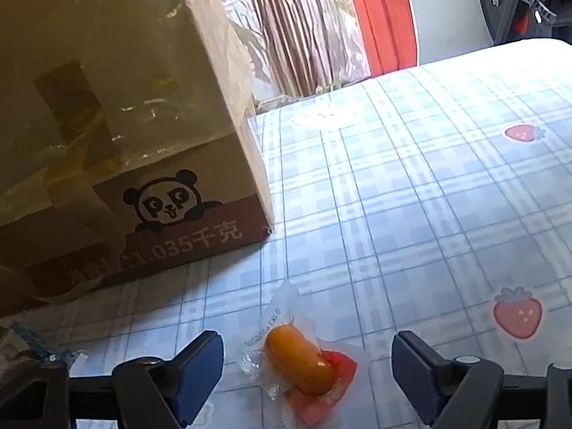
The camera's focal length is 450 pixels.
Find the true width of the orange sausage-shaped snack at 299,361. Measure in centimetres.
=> Best guess: 2.1 cm.
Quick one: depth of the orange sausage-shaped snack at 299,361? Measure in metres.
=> 0.194 m or so.
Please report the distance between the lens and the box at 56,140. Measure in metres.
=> Close to 0.215 m.
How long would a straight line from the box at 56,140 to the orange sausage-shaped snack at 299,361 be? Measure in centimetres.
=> About 17.4 cm apart.
